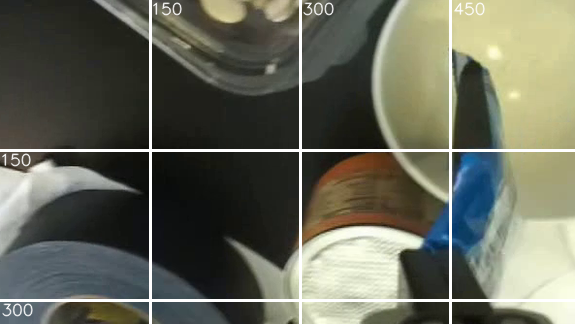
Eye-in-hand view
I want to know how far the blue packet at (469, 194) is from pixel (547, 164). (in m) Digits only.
0.119
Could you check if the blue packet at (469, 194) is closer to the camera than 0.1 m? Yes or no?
No
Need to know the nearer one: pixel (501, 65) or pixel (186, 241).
pixel (501, 65)
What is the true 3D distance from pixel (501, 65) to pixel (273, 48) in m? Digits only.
0.097
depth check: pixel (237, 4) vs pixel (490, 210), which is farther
pixel (237, 4)
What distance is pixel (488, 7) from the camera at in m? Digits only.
0.273
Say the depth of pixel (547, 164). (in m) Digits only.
0.280
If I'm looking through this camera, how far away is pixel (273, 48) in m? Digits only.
0.261
